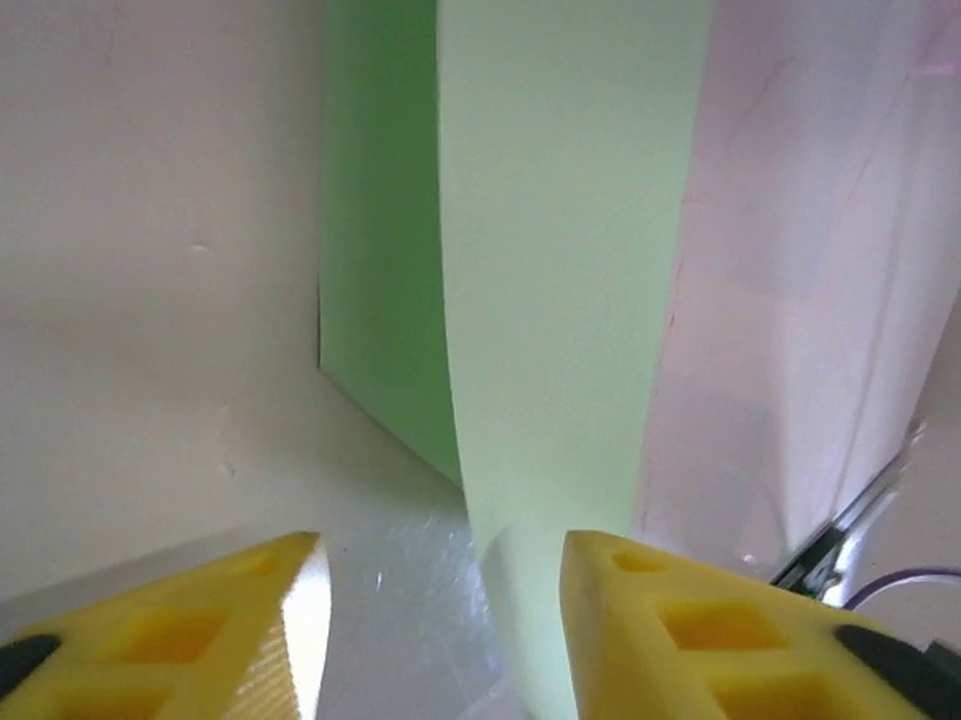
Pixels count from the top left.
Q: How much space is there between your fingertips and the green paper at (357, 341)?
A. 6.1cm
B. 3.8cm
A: B
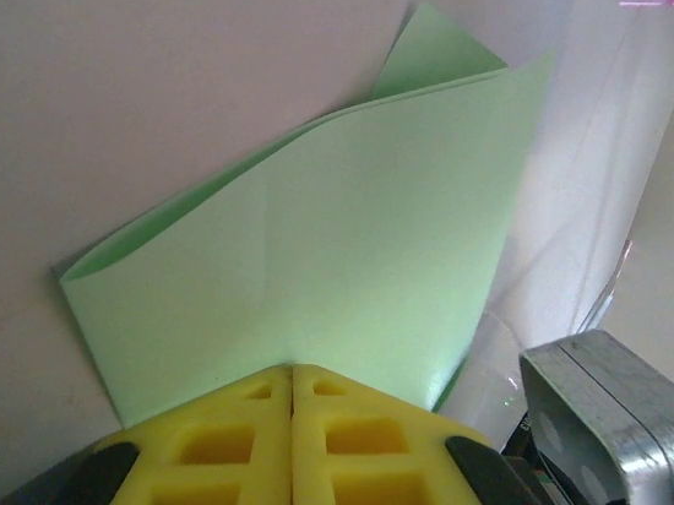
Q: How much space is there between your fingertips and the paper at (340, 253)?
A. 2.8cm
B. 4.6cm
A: A
